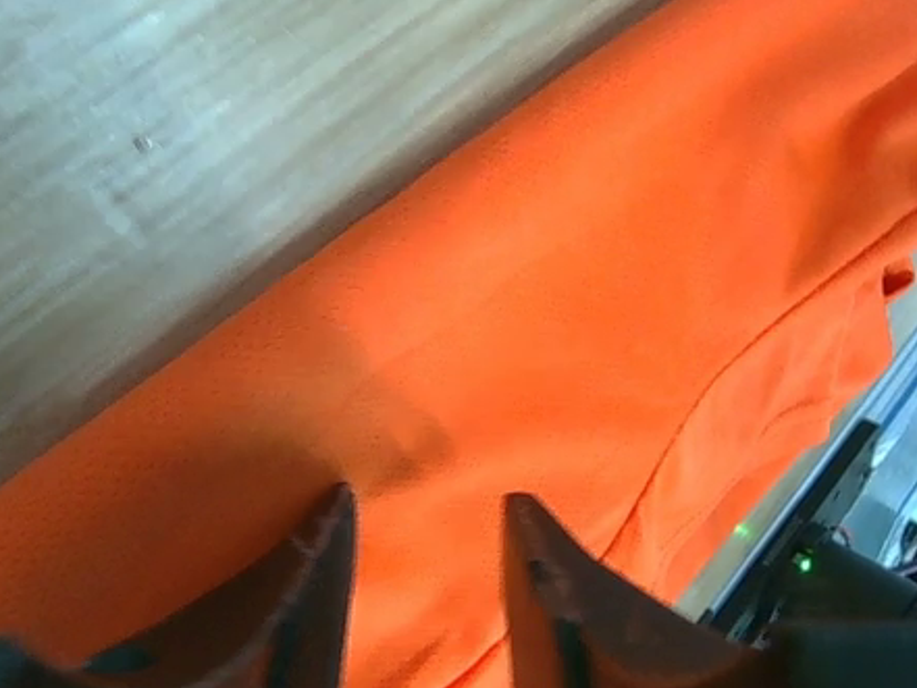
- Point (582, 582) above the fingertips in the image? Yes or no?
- No
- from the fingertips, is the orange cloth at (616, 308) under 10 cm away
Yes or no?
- Yes
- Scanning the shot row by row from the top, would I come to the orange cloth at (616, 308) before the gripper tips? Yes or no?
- Yes
